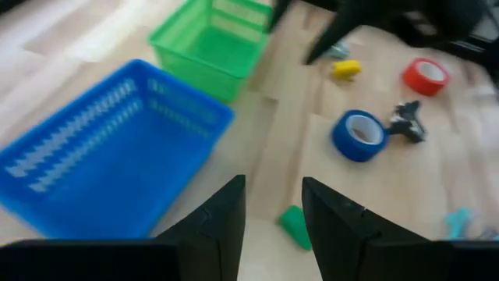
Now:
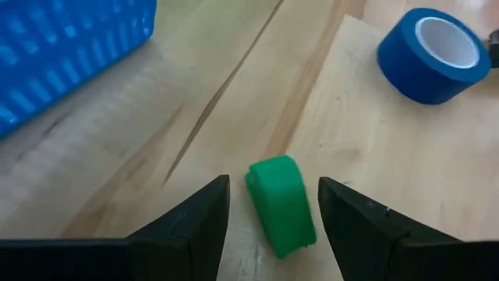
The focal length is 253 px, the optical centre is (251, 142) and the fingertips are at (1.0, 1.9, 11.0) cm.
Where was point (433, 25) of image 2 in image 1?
[356, 120]
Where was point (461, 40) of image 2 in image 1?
[371, 127]
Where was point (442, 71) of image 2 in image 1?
[362, 149]
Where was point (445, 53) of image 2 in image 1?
[364, 136]
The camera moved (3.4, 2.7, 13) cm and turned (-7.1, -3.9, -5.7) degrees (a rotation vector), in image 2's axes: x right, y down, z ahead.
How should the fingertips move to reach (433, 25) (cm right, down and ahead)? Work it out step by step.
Match in image 1: (356, 120)
Lens distortion: small
Without the rotation = (356, 120) rotated by (7.1, 3.9, 5.7) degrees = (382, 99)
Disparity in y = 99 − 25 = 74 px
Pixels from centre = 99 − 142 = -43 px
Depth = (focal length × move down − pixels from centre × move ahead) ÷ disparity = (253 × 2.7 − (-43) × 13) ÷ 74 = (683.1 − (-559)) ÷ 74 = 1242.1 ÷ 74 = 16.8 cm
Right of the camera ≈ 12.3 cm
Down from the camera ≈ -7.9 cm
From the fingertips = (right, down, depth) − fingertips = (12.3, -7.9, 16.8) − (1.0, 1.9, 11.0) = (11.3, -9.8, 5.8) cm
Between the fingers? no
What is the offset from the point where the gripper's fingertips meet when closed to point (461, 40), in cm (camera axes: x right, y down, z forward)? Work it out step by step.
Match in image 1: (371, 127)
Lens distortion: small
Without the rotation = (371, 127) rotated by (7.1, 3.9, 5.7) degrees = (397, 108)
Disparity in y = 108 − 40 = 68 px
Pixels from centre = 108 − 142 = -34 px
Depth = (focal length × move down − pixels from centre × move ahead) ÷ disparity = (253 × 2.7 − (-34) × 13) ÷ 68 = (683.1 − (-442)) ÷ 68 = 1125.1 ÷ 68 = 16.5 cm
Right of the camera ≈ 13.9 cm
Down from the camera ≈ -6.7 cm
From the fingertips = (right, down, depth) − fingertips = (13.9, -6.7, 16.5) − (1.0, 1.9, 11.0) = (12.9, -8.6, 5.5) cm
Between the fingers? no
